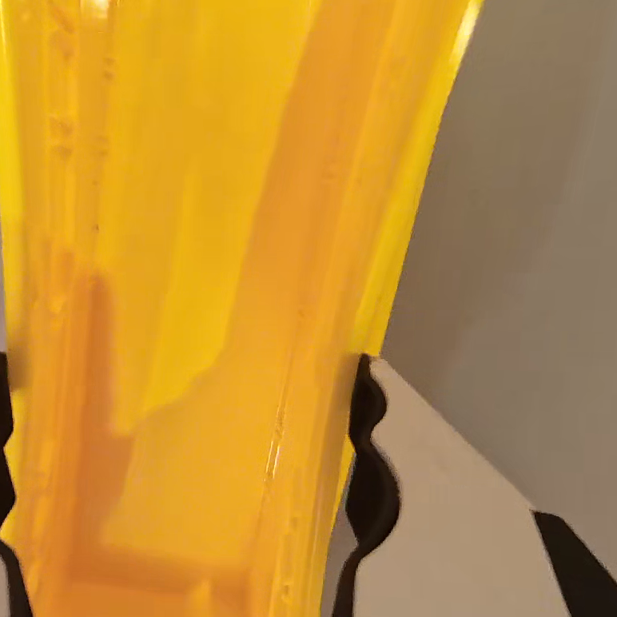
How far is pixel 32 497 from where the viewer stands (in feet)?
0.553

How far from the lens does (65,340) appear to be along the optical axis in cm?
18.9

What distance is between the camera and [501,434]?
0.322 metres

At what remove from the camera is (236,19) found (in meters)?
0.224

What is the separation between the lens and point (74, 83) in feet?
0.583

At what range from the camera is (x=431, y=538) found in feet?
0.278

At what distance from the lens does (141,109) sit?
0.222 m

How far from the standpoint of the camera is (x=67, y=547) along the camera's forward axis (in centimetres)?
23.4

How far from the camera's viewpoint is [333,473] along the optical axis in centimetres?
15.3

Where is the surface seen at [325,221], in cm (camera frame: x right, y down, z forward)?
(0.3, -2.4, 20.7)
